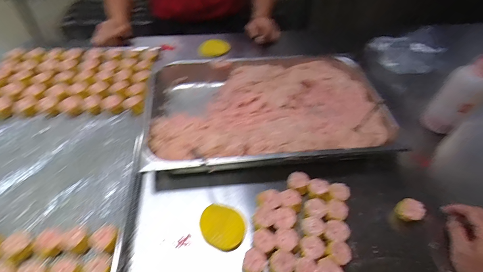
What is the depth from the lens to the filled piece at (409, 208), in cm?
49.5
